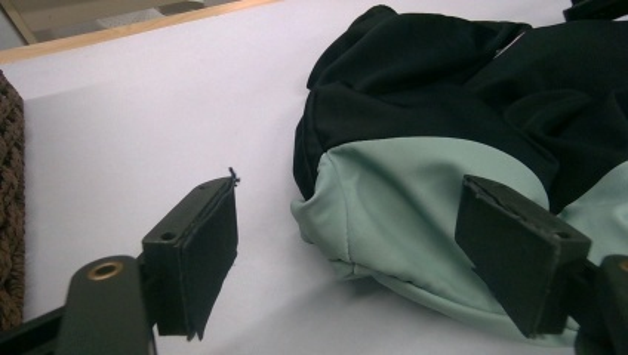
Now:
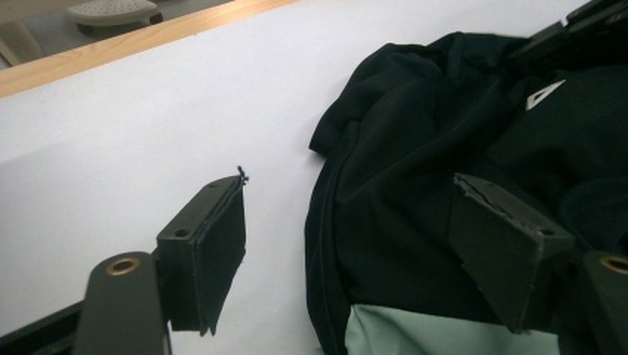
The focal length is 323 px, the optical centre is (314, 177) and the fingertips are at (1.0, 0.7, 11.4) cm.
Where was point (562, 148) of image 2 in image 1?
[515, 80]
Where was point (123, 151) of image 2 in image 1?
[151, 90]
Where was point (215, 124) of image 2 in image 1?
[230, 73]
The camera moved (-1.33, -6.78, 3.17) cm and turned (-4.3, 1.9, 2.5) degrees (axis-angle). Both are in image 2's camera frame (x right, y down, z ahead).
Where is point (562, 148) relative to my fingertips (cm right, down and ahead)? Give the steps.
Same point in image 1: (515, 80)
Lens distortion: small
With the camera's turn undone = (515, 80) rotated by (4.3, -1.9, -2.5) degrees = (501, 47)
Parallax in y = 47 - 148 = -101 px
Pixels from centre = 47 - 177 = -130 px
Depth = (focal length × move down - pixels from centre × move ahead) / parallax = (323 × (-6.78) - (-130) × 3.17) / (-101) = (-2189.94 - (-412.1)) / (-101) = -1777.84 / (-101) = 17.6 cm
Right of the camera ≈ 13.7 cm
Down from the camera ≈ -1.6 cm
From the fingertips = (right, down, depth) - fingertips = (13.7, -1.6, 17.6) - (1.0, 0.7, 11.4) = (12.7, -2.3, 6.2) cm
If I closed now, would that point be between the fingertips? no
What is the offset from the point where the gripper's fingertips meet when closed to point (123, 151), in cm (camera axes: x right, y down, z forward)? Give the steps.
Same point in image 1: (151, 90)
Lens distortion: small
With the camera's turn undone = (151, 90) rotated by (4.3, -1.9, -2.5) degrees = (129, 69)
Parallax in y = 69 - 151 = -82 px
Pixels from centre = 69 - 177 = -108 px
Depth = (focal length × move down - pixels from centre × move ahead) / parallax = (323 × (-6.78) - (-108) × 3.17) / (-82) = (-2189.94 - (-342.36)) / (-82) = -1847.58 / (-82) = 22.5 cm
Right of the camera = (x - centre x) × depth / focal length = (123 - 314) × 22.5 / 323 = -13.3 cm
Down from the camera = (y - centre y) × depth / focal length = (151 - 177) × 22.5 / 323 = -1.8 cm
From the fingertips = (right, down, depth) - fingertips = (-13.3, -1.8, 22.5) - (1.0, 0.7, 11.4) = (-14.3, -2.5, 11.1) cm
If I closed now, would that point be between the fingertips? no
